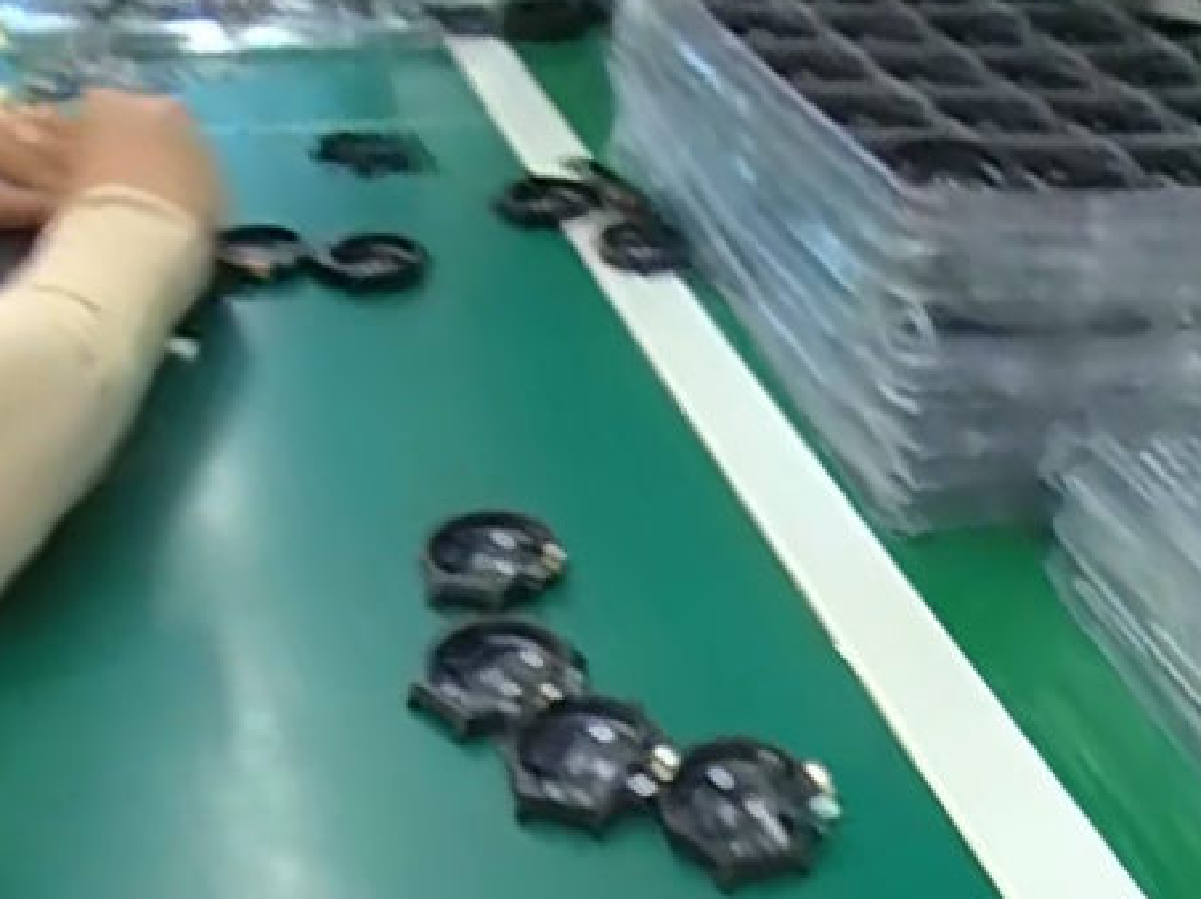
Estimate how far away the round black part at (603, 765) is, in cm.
48.7
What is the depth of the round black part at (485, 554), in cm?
57.9
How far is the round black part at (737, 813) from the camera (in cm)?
47.6
